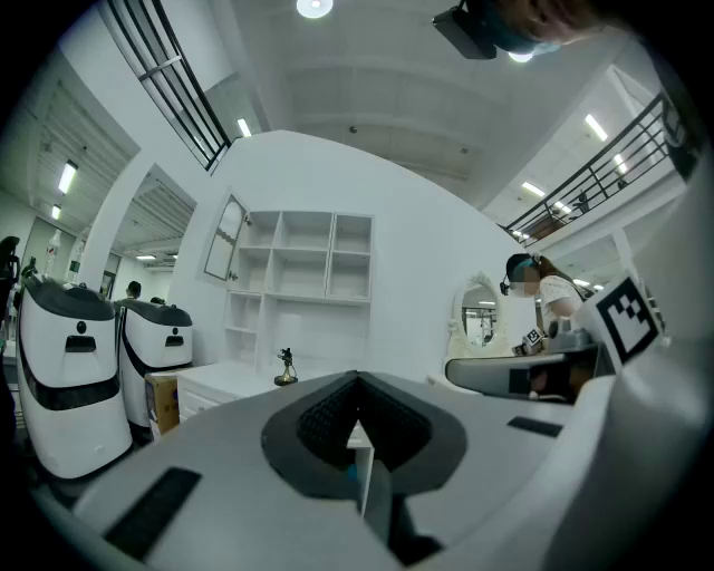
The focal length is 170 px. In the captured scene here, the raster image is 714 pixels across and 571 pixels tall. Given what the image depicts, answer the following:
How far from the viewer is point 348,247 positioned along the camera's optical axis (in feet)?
4.464

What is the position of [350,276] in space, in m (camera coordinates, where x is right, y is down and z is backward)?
(-0.035, -0.081, -1.316)

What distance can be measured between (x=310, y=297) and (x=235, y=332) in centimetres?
67.1

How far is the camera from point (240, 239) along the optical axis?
108.2cm

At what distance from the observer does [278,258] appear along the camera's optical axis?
1.184 m

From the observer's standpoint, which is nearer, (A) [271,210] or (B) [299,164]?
(A) [271,210]

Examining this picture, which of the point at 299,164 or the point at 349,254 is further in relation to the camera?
the point at 299,164

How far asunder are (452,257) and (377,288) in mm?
773

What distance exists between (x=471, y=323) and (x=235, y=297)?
187.1cm

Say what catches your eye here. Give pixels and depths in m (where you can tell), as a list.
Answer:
- small dark figurine [287, 365]: 0.827 m
- oval mirror [480, 313]
- white counter [224, 385]: 0.610 m

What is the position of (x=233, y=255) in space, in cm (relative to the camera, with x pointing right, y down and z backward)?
(-85.6, -21.5, -102.6)

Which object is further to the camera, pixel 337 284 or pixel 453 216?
pixel 453 216

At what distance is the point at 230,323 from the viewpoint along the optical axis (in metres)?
1.009

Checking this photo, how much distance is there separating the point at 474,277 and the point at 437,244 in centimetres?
43.9

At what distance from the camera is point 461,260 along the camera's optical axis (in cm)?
139.7

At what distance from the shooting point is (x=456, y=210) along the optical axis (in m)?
1.537

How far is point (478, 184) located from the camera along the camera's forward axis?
11.655ft

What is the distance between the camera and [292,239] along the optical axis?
4.455 feet
